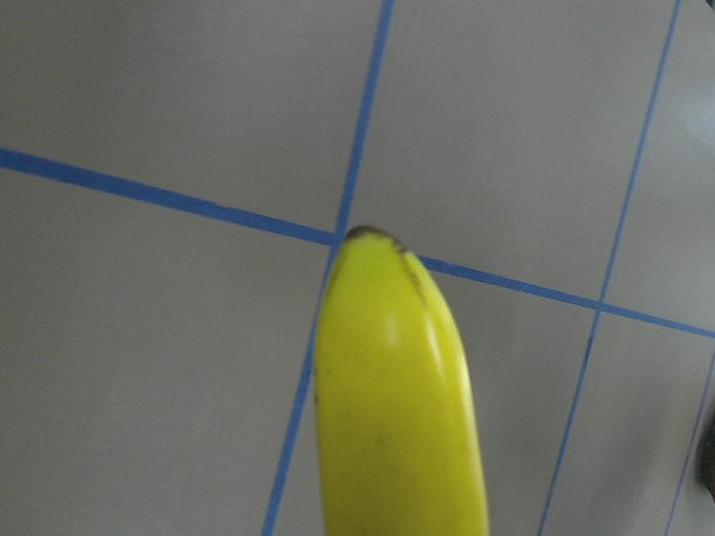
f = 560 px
> checking depth order, the surface at <642, 320> or the surface at <537, 12> nearer the camera?
the surface at <537, 12>
> So how far is the surface at <5, 446> from the surface at <27, 394>?
3.1 cm
> Report the depth value at the surface at <5, 446>.
31.2 cm
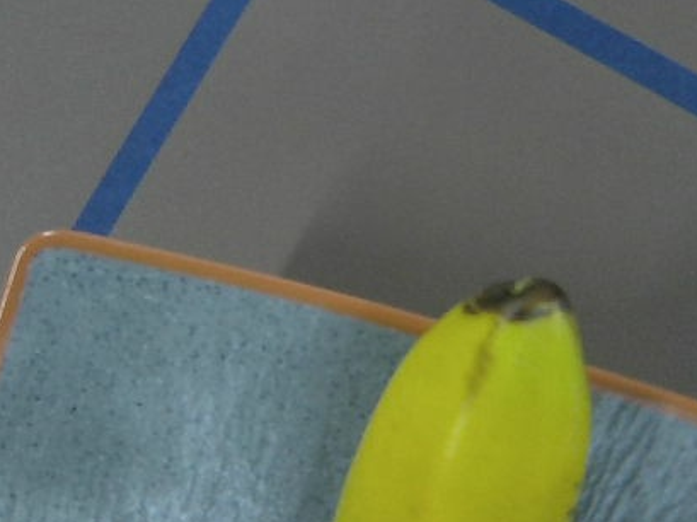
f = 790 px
> checking depth order, the surface at <97, 135> or the surface at <641, 514> nearer the camera?
the surface at <641, 514>
> So how far is the surface at <2, 104> from the surface at <200, 318>?
11.0 cm
> Report the depth value at the surface at <2, 104>.
22.5 cm
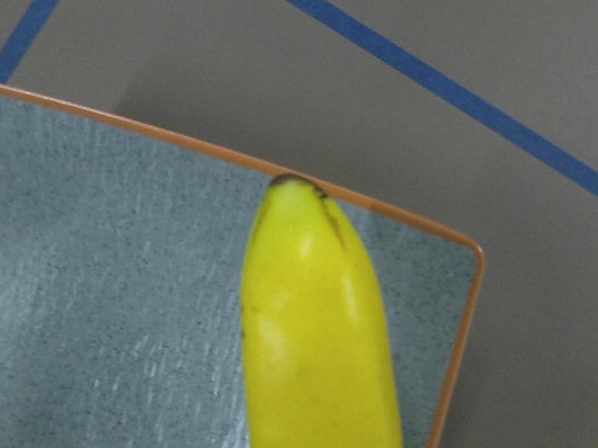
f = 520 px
> checking depth order, the surface at <293, 299> or the surface at <260, 34> nearer the camera?
the surface at <293, 299>
> So how far is the surface at <407, 288> from the surface at <112, 0>?
18.6 cm
> Report the depth value at the surface at <407, 288>.
18.6 cm
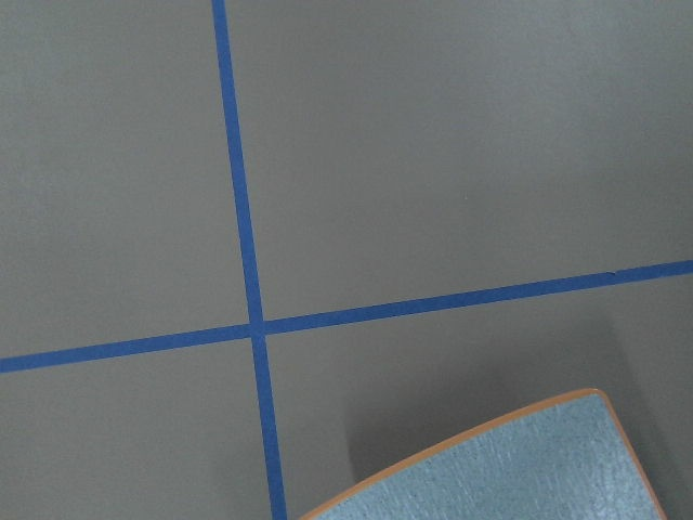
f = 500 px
> So how far is the surface at <17, 88> from the surface at <181, 317>?
22.2 cm
> Report the depth value at the surface at <187, 381>.
35.8 cm
